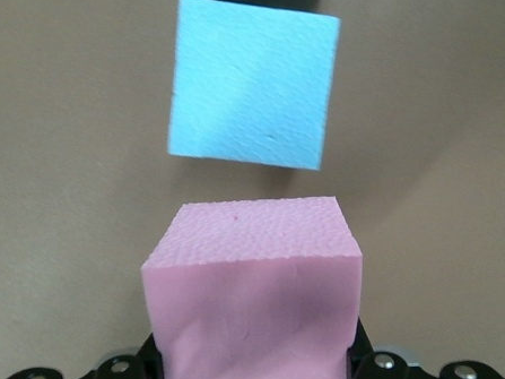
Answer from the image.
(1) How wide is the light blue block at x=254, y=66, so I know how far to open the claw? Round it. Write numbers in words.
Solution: six centimetres
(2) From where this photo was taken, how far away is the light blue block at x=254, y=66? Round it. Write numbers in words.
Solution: sixteen centimetres
